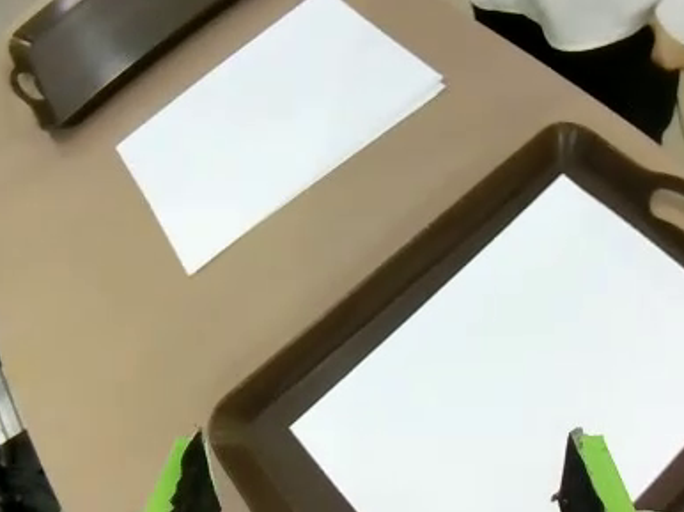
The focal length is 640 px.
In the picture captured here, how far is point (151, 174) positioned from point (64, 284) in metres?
0.15

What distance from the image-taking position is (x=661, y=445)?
38.4cm

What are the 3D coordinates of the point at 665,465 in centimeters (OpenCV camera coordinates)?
(21.6, 14.2, 37.7)

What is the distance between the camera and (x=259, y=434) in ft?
1.56

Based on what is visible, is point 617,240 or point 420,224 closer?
point 617,240

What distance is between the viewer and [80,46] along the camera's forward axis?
2.614 ft

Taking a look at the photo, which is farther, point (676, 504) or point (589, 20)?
point (589, 20)

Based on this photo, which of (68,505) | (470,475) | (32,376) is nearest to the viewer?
(470,475)

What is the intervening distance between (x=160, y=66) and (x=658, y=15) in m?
0.58

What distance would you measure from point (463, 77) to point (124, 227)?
0.36 m

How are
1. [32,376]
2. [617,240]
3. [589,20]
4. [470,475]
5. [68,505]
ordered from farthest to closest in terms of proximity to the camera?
[589,20] → [32,376] → [68,505] → [617,240] → [470,475]

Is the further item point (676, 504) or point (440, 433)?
point (440, 433)

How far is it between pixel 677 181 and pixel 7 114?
0.82m

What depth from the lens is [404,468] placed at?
1.423 feet

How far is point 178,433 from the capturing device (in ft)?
1.66

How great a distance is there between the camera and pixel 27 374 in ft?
1.91

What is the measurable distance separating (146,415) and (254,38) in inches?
16.79

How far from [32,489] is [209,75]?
0.53 metres

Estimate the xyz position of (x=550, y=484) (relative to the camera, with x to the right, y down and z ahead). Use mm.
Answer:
(139, 155, 398)

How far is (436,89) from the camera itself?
587mm

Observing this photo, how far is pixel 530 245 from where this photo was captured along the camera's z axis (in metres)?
0.48

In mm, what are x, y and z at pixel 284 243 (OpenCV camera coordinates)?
(-50, -11, 558)

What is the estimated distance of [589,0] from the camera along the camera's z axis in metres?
0.65
